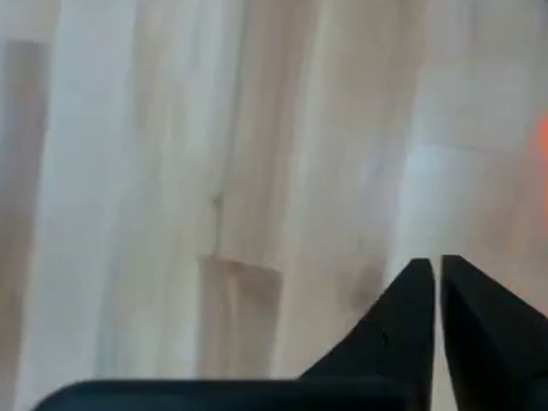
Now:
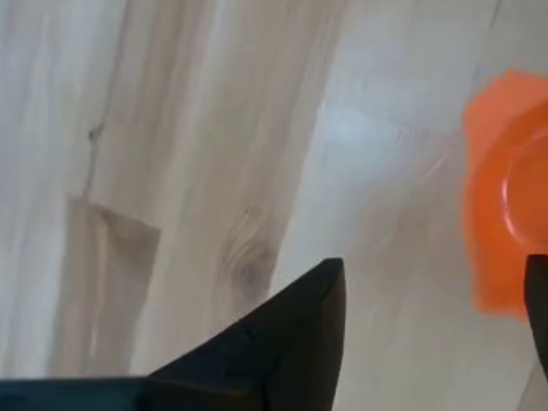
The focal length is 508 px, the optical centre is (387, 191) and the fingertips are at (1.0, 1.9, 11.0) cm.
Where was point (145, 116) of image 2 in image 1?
[260, 180]
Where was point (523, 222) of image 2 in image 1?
out of view
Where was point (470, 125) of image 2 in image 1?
[543, 139]
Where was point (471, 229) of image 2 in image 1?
out of view
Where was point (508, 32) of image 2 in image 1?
out of view
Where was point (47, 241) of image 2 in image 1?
[184, 297]
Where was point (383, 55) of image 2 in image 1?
[449, 99]
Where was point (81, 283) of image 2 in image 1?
[217, 329]
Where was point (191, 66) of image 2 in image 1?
[294, 133]
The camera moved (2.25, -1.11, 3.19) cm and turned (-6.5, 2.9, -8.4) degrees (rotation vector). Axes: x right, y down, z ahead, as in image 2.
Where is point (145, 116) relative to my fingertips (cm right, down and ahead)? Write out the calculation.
Match in image 1: (260, 180)
Lens distortion: small
With the camera's turn undone = (260, 180) rotated by (6.5, -2.9, 8.4) degrees = (238, 101)
Parallax in x = 238 − 145 = 93 px
Pixels from centre = 238 − 387 = -149 px
Depth = (focal length × move right − pixels from centre × move ahead) / parallax = (508 × 2.25 − (-149) × 3.19) / 93 = (1143 − (-475.31)) / 93 = 1618.31 / 93 = 17.4 cm
Right of the camera = (x − centre x) × depth / focal length = (145 − 387) × 17.4 / 508 = -8.3 cm
Down from the camera = (y − centre y) × depth / focal length = (116 − 191) × 17.4 / 508 = -2.6 cm
Offset = (right, down, depth) − fingertips = (-8.3, -2.6, 17.4) − (1.0, 1.9, 11.0) = (-9.3, -4.5, 6.4) cm
Would the fingertips close on that exact spot? no
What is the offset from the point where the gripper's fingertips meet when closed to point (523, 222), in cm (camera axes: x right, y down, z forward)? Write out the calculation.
Match in image 1: out of view, so can't triangulate
Depth ≈ 14.6 cm
Right of the camera = (x − centre x) × depth / focal length = (523 − 387) × 14.6 / 508 = 3.9 cm
Down from the camera = (y − centre y) × depth / focal length = (222 − 191) × 14.6 / 508 = 0.9 cm
Offset = (right, down, depth) − fingertips = (3.9, 0.9, 14.6) − (1.0, 1.9, 11.0) = (2.9, -1.0, 3.6) cm
Would the fingertips close on that exact spot? no
